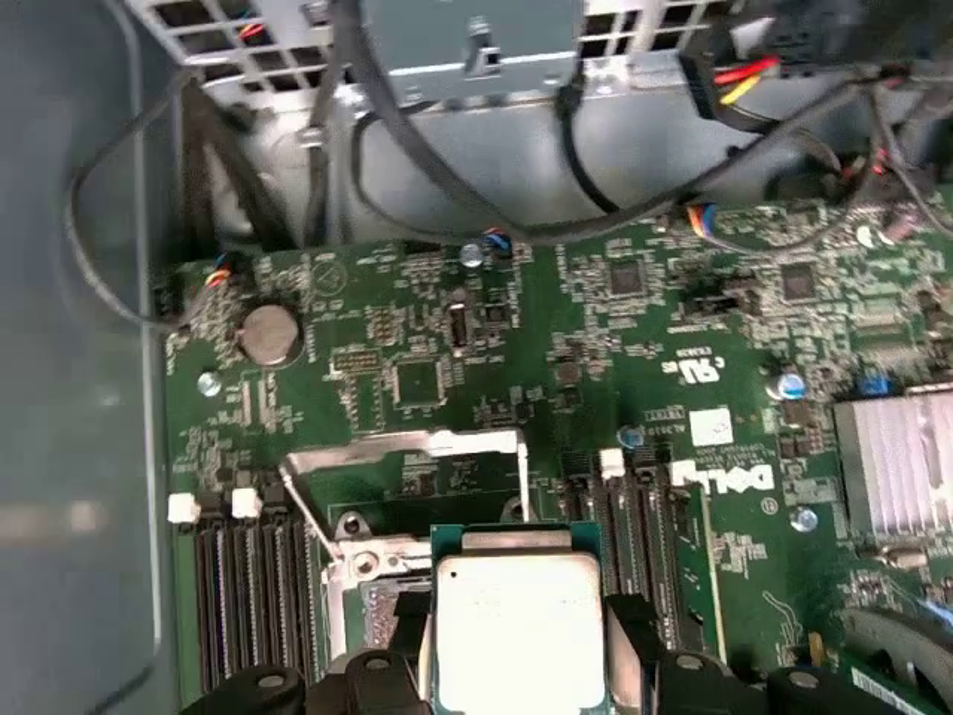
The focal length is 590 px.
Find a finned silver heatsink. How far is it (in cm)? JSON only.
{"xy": [898, 438], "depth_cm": 18.3}
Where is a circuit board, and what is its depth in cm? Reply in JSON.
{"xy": [644, 341], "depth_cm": 19.9}
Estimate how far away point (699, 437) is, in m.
0.195
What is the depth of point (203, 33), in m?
0.183
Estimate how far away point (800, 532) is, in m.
0.191
